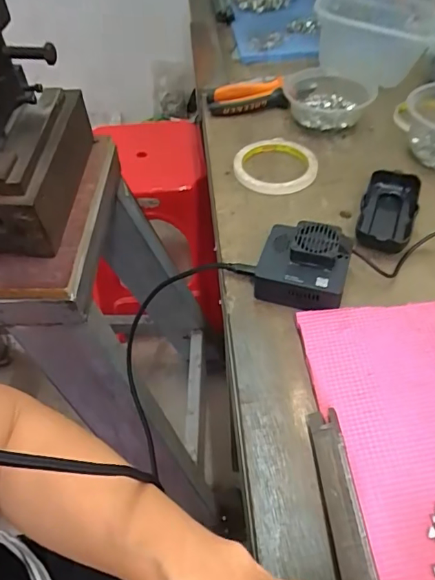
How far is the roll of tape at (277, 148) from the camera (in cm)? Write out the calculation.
Endpoints: (232, 166), (318, 166)
Real size ≈ 10.2 cm
Size in pixels = 318 − 232 = 86 px
Focal length ≈ 460 px
Distance = focal length × real size ÷ size in pixels = 460 × 10.2 ÷ 86 = 54.6 cm
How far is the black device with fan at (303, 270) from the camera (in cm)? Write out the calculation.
Endpoints: (256, 265), (349, 265)
Real size ≈ 8.4 cm
Size in pixels = 349 − 256 = 93 px
Distance = focal length × real size ÷ size in pixels = 460 × 8.4 ÷ 93 = 41.5 cm
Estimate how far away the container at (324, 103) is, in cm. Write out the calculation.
Endpoints: (283, 78), (366, 107)
Real size ≈ 11.7 cm
Size in pixels = √((366 − 283)² + (107 − 78)²) = 88 px
Distance = focal length × real size ÷ size in pixels = 460 × 11.7 ÷ 88 = 61.2 cm
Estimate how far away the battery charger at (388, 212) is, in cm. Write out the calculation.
Endpoints: (398, 171), (378, 251)
Real size ≈ 8.4 cm
Size in pixels = √((398 − 378)² + (251 − 171)²) = 82 px
Distance = focal length × real size ÷ size in pixels = 460 × 8.4 ÷ 82 = 47.1 cm
